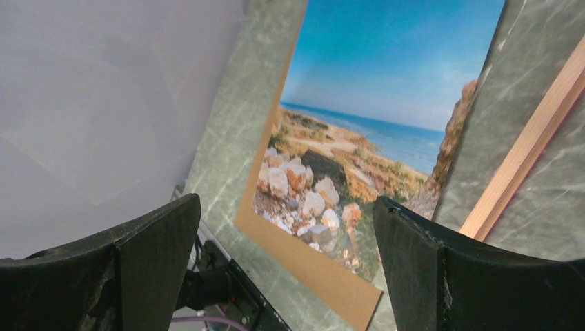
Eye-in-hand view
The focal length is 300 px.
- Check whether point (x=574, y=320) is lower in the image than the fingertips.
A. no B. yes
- B. yes
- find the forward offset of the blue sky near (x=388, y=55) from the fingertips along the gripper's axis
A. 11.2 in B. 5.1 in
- A. 11.2 in
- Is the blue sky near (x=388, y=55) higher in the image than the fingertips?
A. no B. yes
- B. yes
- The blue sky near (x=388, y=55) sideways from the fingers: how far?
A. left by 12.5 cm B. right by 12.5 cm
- B. right by 12.5 cm
